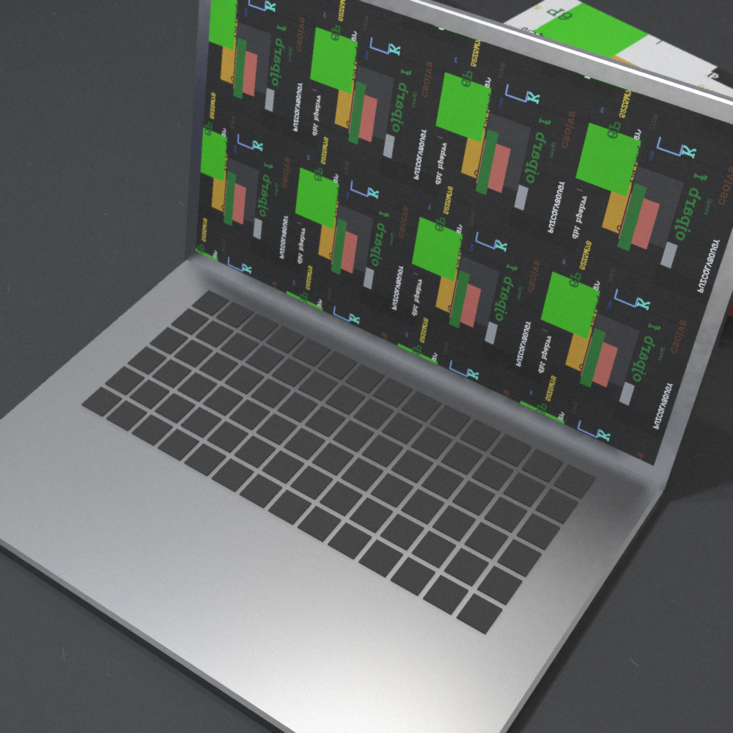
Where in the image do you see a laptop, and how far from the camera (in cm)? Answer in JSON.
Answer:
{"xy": [388, 366], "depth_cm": 68.6}

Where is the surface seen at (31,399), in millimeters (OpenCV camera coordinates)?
(-189, 19, 678)

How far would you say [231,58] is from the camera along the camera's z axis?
671mm

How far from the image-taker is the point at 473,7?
972 millimetres

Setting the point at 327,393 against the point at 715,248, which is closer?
the point at 715,248

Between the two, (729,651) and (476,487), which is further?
(476,487)

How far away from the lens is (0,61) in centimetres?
94.2

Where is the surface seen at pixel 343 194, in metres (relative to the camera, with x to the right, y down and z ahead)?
(-0.013, -0.095, 0.664)

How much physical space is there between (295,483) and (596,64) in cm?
25.8

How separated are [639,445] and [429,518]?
115 mm

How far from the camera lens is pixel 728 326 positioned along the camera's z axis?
715 mm

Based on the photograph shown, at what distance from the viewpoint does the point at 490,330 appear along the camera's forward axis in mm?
644

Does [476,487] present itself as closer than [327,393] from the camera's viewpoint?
Yes

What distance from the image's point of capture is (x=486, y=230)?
0.620m

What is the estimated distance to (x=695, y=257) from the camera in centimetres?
56.1

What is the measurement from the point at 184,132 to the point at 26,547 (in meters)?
0.370

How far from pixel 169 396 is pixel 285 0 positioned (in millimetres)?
225

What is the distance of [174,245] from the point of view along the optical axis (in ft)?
2.570
